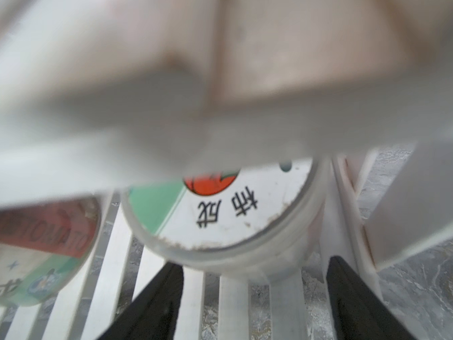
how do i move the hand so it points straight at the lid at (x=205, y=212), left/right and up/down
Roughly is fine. 2 centimetres left and 4 centimetres up in the tool frame.
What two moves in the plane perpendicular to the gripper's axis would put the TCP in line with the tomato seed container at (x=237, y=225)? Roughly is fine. Shift it 1 centimetre left and 4 centimetres up.
